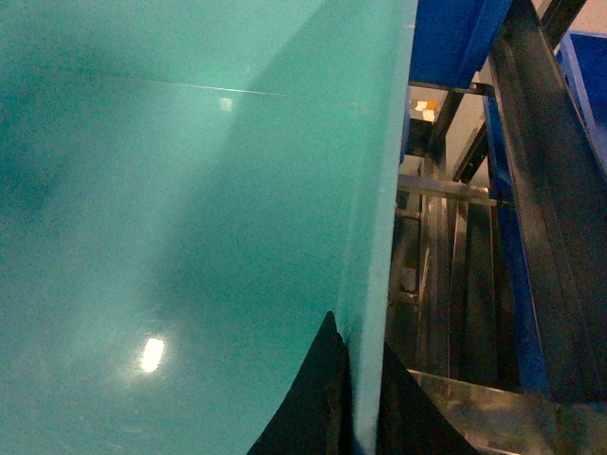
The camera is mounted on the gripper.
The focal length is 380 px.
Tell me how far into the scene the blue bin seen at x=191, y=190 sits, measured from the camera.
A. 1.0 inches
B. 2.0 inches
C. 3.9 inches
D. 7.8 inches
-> D
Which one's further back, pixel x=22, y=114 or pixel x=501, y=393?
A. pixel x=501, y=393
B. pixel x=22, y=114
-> A
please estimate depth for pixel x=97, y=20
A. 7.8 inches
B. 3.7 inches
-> A
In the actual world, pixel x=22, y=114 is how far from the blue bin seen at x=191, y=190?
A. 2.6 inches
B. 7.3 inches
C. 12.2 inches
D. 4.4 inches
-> D
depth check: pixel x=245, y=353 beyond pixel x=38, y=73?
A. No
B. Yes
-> A
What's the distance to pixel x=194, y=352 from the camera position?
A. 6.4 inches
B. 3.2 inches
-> A
